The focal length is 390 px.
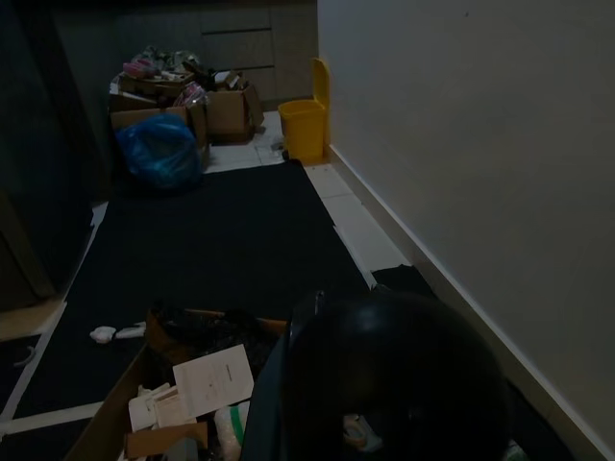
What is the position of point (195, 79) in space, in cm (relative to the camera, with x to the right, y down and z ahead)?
(-56.4, -72.9, 191.6)

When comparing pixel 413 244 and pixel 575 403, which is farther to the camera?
pixel 413 244

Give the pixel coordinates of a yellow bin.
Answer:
(303, 130)

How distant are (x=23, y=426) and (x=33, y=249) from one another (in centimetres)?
43.0

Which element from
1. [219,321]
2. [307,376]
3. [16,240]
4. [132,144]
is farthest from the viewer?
[132,144]

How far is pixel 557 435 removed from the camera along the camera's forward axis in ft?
2.214

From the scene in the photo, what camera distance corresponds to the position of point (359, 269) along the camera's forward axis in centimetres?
114.9

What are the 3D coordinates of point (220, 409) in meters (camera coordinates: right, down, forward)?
(-0.148, 0.304, 0.641)

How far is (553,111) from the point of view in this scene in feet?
1.985

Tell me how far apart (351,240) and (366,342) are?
119.5cm

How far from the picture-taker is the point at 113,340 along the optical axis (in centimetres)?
95.6

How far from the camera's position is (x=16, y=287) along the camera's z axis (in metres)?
1.030

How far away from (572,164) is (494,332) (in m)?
0.387

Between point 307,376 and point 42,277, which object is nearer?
point 307,376

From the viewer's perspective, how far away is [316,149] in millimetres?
1805

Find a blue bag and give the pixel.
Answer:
(159,153)

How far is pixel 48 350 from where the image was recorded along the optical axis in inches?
37.08

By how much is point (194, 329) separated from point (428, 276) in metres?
0.642

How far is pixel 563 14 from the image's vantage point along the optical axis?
0.561 m
